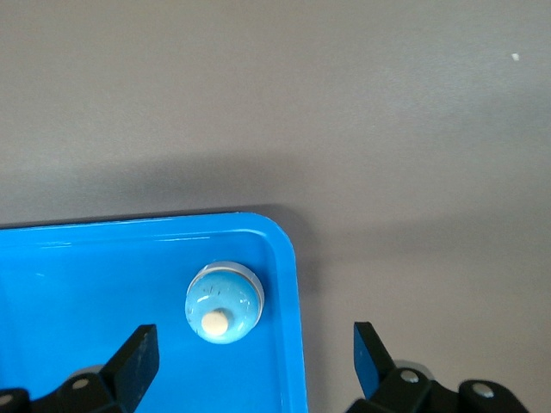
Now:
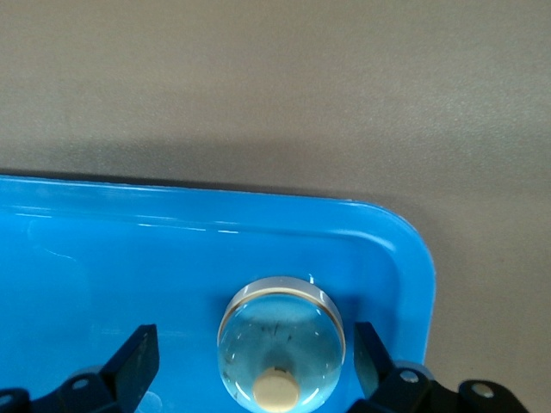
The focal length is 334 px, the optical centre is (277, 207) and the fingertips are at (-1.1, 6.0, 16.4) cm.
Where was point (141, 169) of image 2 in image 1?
[128, 209]
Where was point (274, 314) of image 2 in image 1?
[210, 281]
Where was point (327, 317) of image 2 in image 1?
[243, 279]
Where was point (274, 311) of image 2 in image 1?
[210, 280]
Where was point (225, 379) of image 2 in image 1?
[189, 323]
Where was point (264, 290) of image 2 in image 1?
[207, 270]
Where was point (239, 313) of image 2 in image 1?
[194, 285]
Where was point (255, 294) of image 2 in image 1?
[202, 273]
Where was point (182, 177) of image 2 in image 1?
[151, 210]
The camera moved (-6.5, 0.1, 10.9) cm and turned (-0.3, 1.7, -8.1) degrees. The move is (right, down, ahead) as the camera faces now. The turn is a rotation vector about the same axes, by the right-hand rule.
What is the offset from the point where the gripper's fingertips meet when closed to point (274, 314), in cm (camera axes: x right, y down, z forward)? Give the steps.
Same point in image 1: (210, 281)
Lens distortion: small
Without the rotation = (210, 281) rotated by (0.3, -1.7, 8.1) degrees = (190, 269)
Disparity in x = 190 - 274 = -84 px
Pixels from centre = 190 - 277 = -87 px
Depth = (focal length * move right - pixels from centre * move ahead) / disparity = (334 * (-6.5) - (-87) * 10.9) / (-84) = (-2171 - (-948.3)) / (-84) = -1222.7 / (-84) = 14.6 cm
Right of the camera = (x - centre x) * depth / focal length = (274 - 277) * 14.6 / 334 = -0.1 cm
Down from the camera = (y - centre y) * depth / focal length = (314 - 207) * 14.6 / 334 = 4.7 cm
From the fingertips = (right, down, depth) - fingertips = (-0.1, 4.7, 14.6) - (-1.1, 6.0, 16.4) = (1.0, -1.3, -1.8) cm
Between the fingers? maybe
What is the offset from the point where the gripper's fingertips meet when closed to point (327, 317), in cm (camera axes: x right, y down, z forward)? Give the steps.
Same point in image 1: (243, 279)
Lens distortion: small
Without the rotation = (243, 279) rotated by (0.3, -1.7, 8.1) degrees = (223, 271)
Disparity in x = 223 - 327 = -104 px
Pixels from centre = 223 - 277 = -54 px
Depth = (focal length * move right - pixels from centre * move ahead) / disparity = (334 * (-6.5) - (-54) * 10.9) / (-104) = (-2171 - (-588.6)) / (-104) = -1582.4 / (-104) = 15.2 cm
Right of the camera = (x - centre x) * depth / focal length = (327 - 277) * 15.2 / 334 = 2.3 cm
Down from the camera = (y - centre y) * depth / focal length = (317 - 207) * 15.2 / 334 = 5.0 cm
From the fingertips = (right, down, depth) - fingertips = (2.3, 5.0, 15.2) - (-1.1, 6.0, 16.4) = (3.4, -1.0, -1.2) cm
Between the fingers? maybe
